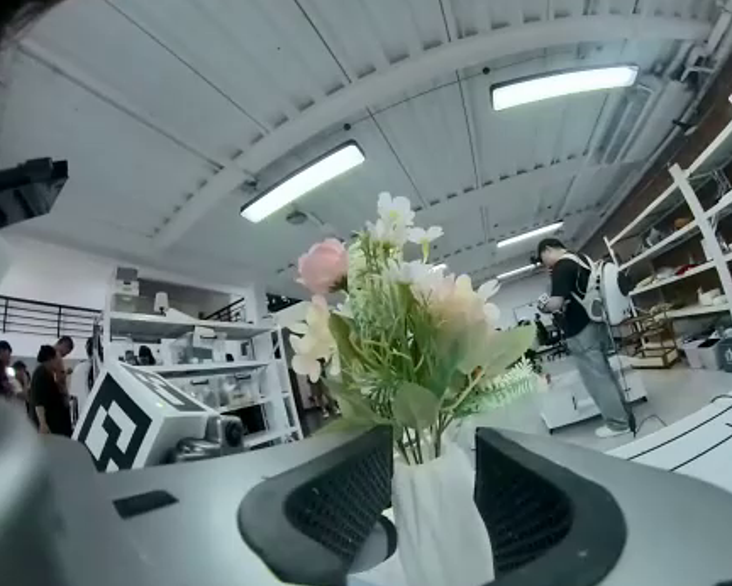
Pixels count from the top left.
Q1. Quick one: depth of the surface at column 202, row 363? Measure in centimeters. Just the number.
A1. 228.5

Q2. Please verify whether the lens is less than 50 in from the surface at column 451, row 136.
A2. nope

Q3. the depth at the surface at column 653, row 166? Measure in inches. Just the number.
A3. 68.7

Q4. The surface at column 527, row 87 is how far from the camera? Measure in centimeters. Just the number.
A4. 117.6

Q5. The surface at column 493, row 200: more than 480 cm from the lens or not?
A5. nope

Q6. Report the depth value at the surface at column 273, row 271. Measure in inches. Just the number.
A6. 164.3

